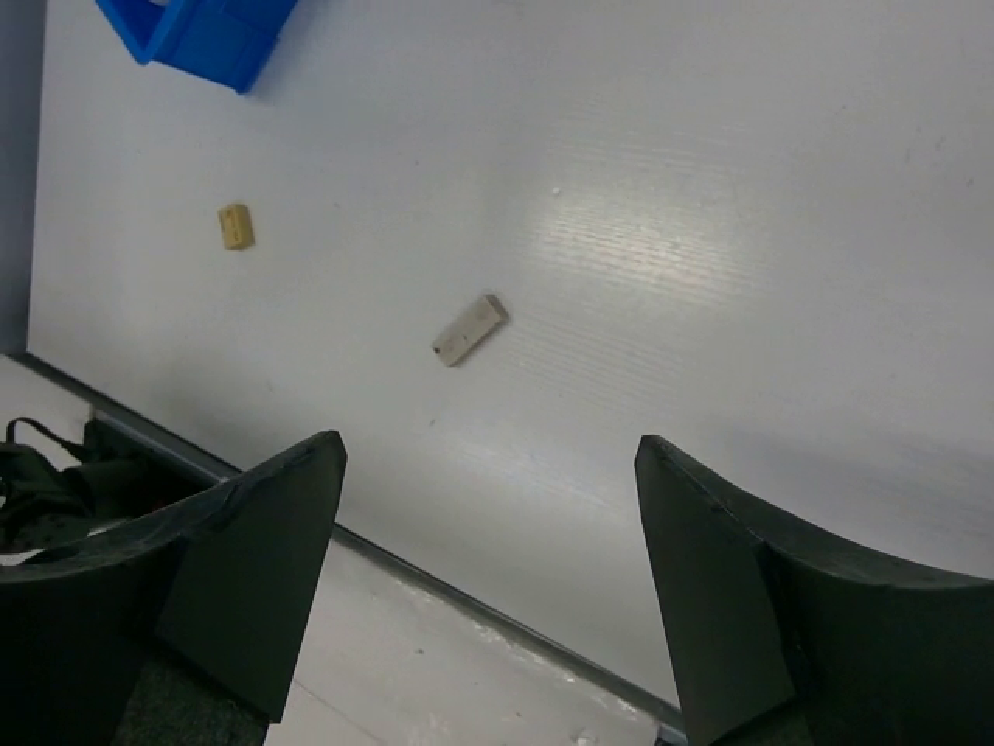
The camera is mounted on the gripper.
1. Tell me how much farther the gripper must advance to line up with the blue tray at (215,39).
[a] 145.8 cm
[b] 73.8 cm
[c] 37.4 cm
[c]
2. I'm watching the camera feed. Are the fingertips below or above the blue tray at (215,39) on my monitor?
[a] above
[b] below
[b]
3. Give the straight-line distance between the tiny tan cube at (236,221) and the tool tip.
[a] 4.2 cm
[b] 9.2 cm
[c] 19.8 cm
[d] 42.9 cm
[d]
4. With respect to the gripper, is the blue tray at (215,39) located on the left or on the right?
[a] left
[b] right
[a]
